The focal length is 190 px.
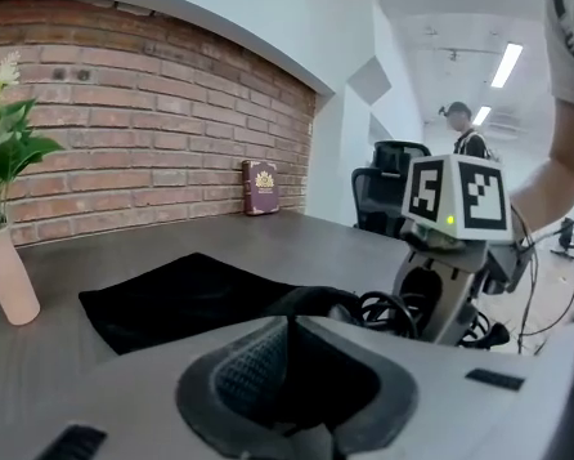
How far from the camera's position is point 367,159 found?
1288 mm

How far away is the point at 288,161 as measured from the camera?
0.991 metres

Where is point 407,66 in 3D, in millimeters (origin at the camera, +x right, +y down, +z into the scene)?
(1758, -2351, 1992)

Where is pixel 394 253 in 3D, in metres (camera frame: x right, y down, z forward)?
(0.310, 0.070, 0.519)

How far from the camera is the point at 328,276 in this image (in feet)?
1.245

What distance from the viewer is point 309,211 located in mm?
1198

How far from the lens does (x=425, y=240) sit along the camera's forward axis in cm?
16.2

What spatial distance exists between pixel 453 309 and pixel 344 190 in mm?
1057

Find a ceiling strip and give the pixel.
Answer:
[507, 65]

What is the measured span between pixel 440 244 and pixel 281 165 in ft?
2.946

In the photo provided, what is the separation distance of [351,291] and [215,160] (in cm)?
64.1

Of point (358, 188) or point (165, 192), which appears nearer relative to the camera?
point (165, 192)

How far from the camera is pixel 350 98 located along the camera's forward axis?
3.156 feet

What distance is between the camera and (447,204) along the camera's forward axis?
0.392 feet

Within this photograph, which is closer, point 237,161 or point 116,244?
point 116,244

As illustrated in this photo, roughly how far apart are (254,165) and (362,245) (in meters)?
0.522

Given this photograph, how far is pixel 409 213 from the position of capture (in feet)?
0.587

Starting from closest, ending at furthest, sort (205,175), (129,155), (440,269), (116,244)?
(440,269), (116,244), (129,155), (205,175)
